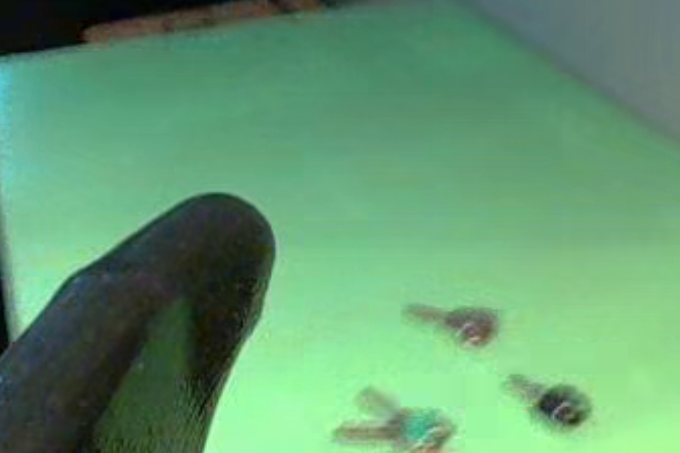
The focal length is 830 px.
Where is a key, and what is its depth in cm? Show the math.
Location: (561, 403)
Opposite edges: (513, 389), (588, 414)
Apparent span = √((588 - 513)² + (414 - 389)²) = 79 px
True span ≈ 3.8 cm
Depth = focal length · true span / apparent span = 830 · 3.8 / 79 = 39.9 cm
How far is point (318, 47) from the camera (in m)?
0.802
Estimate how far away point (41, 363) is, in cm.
6.7
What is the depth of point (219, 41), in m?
0.819
